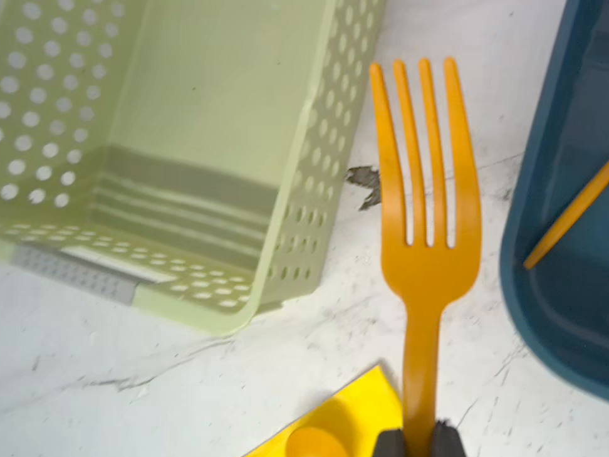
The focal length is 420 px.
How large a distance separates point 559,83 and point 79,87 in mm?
313

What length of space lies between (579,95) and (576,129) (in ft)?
0.062

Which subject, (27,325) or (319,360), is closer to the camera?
(319,360)

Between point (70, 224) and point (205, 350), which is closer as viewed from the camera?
point (205, 350)

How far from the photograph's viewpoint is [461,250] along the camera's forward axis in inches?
3.43

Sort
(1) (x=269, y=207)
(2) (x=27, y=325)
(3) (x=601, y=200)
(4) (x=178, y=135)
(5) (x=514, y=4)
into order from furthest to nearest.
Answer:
(2) (x=27, y=325) → (4) (x=178, y=135) → (1) (x=269, y=207) → (5) (x=514, y=4) → (3) (x=601, y=200)

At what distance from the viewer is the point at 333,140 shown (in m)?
0.241

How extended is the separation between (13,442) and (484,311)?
0.349 metres

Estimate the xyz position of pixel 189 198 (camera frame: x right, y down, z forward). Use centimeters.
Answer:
(-7.5, -2.1, 32.5)

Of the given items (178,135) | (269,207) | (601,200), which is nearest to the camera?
(601,200)

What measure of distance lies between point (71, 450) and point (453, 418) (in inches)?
10.59

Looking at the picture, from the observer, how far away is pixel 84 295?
0.361 metres

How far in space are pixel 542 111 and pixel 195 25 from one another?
0.266m

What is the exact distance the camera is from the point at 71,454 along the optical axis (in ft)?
1.150

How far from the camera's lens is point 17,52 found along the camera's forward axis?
304 millimetres

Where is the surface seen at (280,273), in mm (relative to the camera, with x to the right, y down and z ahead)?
(-9, 20, 220)

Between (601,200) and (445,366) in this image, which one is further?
(445,366)

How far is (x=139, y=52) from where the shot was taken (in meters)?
0.358

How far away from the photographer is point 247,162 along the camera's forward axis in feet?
1.003

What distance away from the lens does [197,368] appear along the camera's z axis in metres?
0.312

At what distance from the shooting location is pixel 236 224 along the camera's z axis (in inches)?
12.05

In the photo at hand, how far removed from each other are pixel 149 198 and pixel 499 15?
267 mm

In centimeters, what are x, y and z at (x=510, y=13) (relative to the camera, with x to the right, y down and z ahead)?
(12.5, -12.5, 23.3)
